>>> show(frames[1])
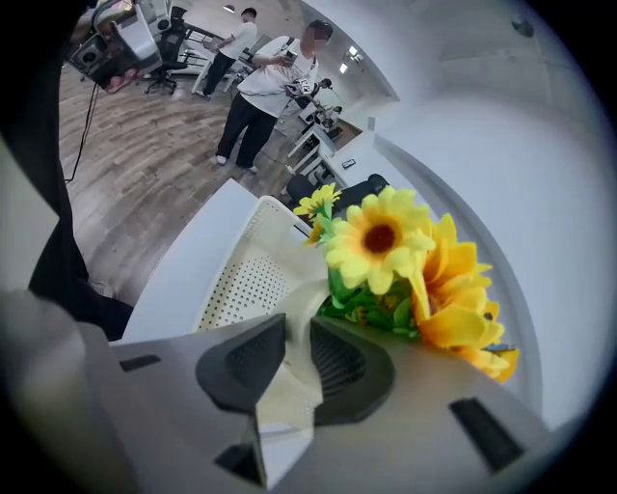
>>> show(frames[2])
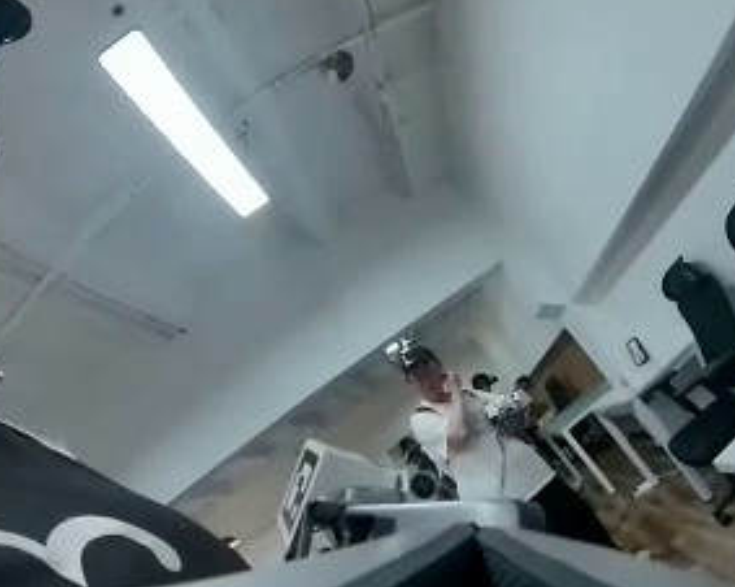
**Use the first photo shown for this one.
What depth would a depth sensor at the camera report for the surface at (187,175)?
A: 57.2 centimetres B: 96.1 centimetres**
B

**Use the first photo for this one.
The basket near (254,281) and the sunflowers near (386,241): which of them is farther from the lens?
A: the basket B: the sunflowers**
A

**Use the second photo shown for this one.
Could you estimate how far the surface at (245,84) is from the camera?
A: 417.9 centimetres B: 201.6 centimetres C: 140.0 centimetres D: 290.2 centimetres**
B

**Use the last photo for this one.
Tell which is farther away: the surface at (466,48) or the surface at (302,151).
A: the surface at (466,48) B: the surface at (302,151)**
B

